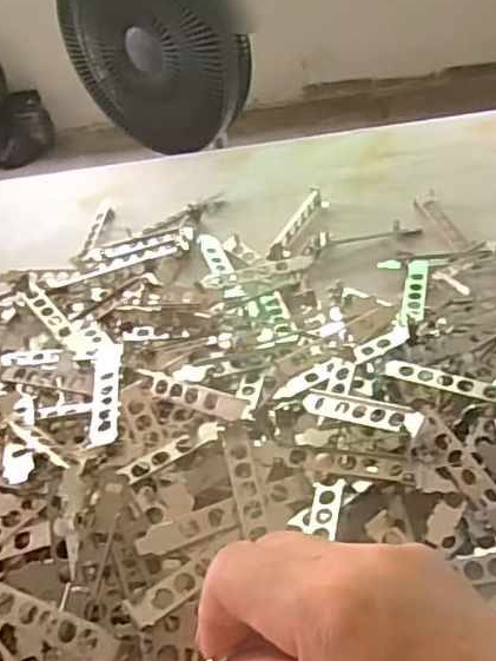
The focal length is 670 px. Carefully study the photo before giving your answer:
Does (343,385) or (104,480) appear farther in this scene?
(343,385)

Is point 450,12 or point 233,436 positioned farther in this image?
point 450,12

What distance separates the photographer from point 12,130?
228.6cm

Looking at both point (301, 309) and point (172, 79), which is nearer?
point (301, 309)

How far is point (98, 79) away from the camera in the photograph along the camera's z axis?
1133mm

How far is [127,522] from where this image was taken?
426 mm

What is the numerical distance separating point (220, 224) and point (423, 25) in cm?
197.1

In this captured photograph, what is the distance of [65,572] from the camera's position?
16.43 inches

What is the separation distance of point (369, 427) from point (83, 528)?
204 millimetres

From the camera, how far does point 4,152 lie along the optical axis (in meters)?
2.309

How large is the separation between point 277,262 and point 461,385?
0.240m

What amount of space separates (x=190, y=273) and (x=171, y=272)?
0.065 feet

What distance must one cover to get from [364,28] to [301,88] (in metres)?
0.297

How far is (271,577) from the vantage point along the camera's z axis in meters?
0.214

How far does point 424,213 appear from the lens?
700 mm

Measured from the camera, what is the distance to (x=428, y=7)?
7.570 ft

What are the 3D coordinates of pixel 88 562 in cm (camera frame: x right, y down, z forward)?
(-9.9, 14.5, 42.0)

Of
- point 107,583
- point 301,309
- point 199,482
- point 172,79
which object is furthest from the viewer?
point 172,79

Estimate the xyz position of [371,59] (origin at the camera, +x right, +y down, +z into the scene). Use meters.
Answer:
(0.442, -0.964, 2.418)

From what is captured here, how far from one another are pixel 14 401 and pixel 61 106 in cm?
211.5

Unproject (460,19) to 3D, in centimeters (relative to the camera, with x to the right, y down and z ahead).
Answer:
(72.5, -106.0, 230.7)

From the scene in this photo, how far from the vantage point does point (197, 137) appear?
104.5 cm

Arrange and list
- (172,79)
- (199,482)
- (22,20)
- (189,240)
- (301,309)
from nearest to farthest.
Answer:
1. (199,482)
2. (301,309)
3. (189,240)
4. (172,79)
5. (22,20)
